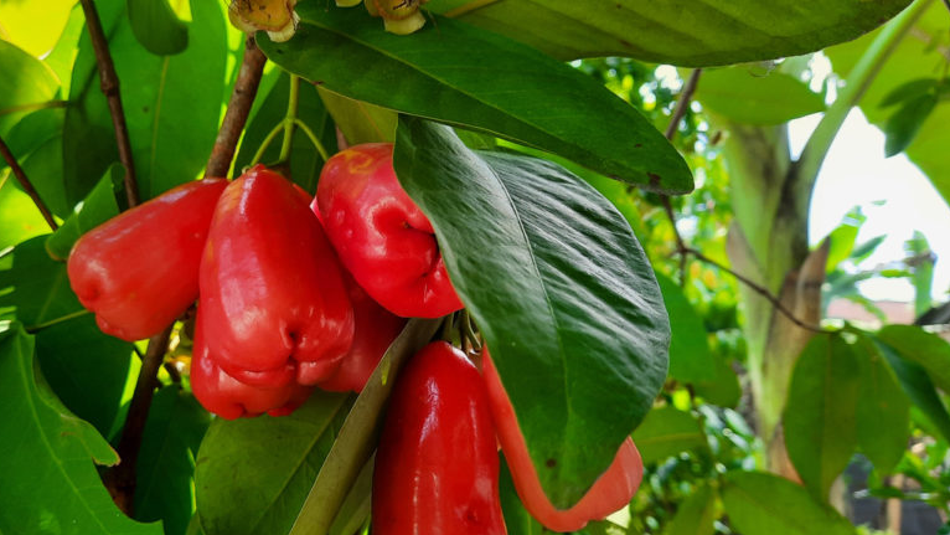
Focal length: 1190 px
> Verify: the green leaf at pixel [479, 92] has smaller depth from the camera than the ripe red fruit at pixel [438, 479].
Yes.
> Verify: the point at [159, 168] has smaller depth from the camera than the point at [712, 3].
No.
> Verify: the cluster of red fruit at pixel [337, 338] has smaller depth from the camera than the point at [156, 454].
Yes.
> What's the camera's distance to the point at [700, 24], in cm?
About 33.8 cm.
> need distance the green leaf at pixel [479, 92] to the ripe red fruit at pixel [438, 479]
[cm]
About 11.8 cm.
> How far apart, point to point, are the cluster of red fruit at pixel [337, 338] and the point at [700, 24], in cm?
About 13.7 cm.
